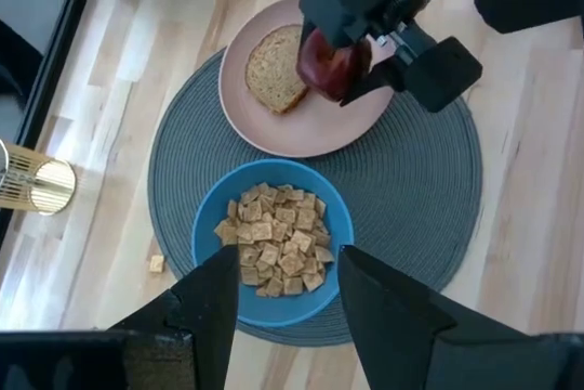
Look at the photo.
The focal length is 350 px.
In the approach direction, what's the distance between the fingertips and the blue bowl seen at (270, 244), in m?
Roughly 0.213 m ahead of the tips.
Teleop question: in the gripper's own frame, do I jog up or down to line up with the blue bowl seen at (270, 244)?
The gripper should go down.
